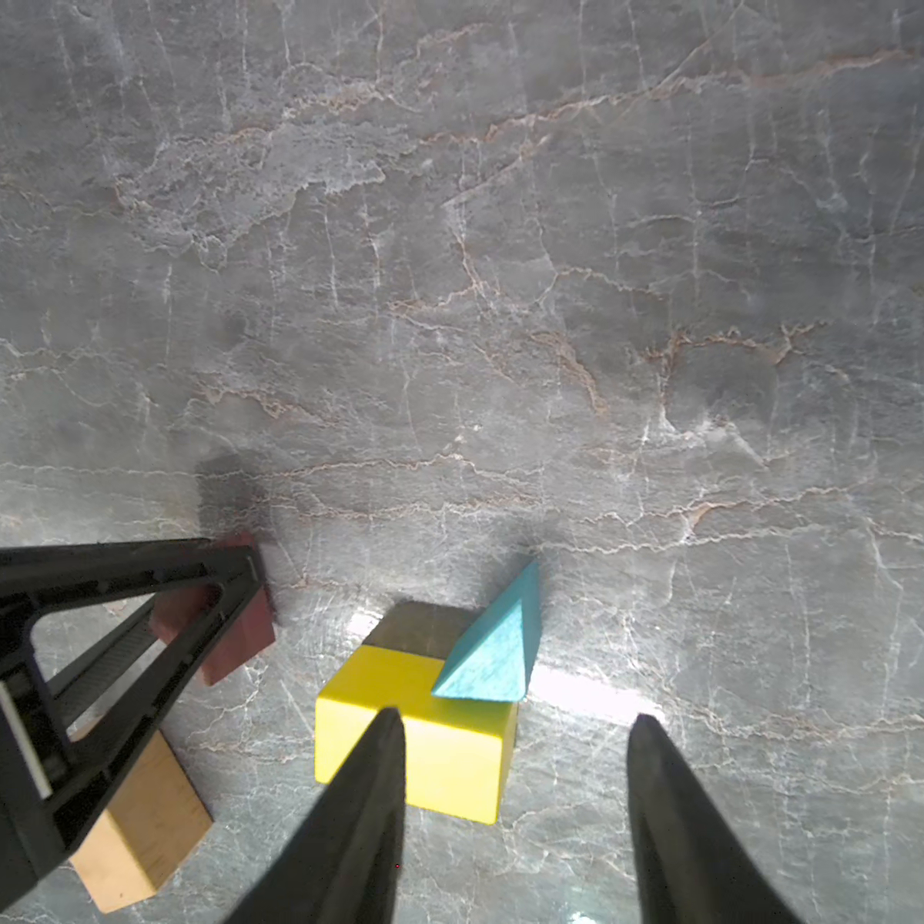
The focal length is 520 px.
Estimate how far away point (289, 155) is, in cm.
16.5
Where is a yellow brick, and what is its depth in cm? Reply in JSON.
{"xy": [460, 733], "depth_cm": 15.3}
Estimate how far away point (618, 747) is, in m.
0.177
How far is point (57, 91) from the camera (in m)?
0.177
